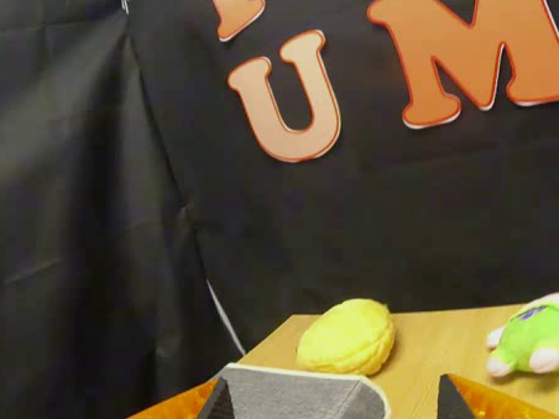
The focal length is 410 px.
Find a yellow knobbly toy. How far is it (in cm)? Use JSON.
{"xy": [348, 339], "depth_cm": 59.5}
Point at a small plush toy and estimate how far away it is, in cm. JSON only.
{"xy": [546, 339], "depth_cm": 42.1}
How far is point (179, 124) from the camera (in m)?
1.12
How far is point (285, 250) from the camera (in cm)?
107.6
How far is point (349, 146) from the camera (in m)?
0.88
